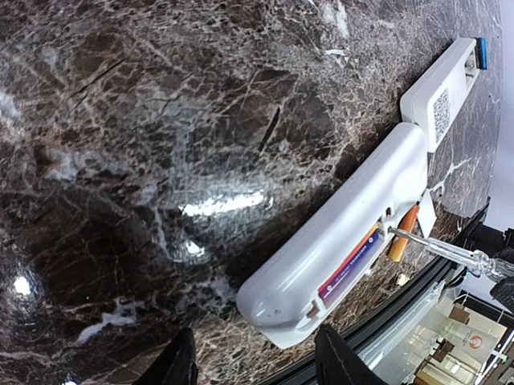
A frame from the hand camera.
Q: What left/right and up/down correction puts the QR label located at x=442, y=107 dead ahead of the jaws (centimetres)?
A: right: 11.1, up: 8.0
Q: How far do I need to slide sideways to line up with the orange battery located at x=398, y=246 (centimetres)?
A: right: 10.2
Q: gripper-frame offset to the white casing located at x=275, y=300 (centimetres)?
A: right: 0.7, up: 1.3, forward: 0.8
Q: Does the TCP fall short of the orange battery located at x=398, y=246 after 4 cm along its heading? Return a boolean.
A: True
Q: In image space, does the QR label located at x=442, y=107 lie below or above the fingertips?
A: Above
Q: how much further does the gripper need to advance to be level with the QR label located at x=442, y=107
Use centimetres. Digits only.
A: 7.8
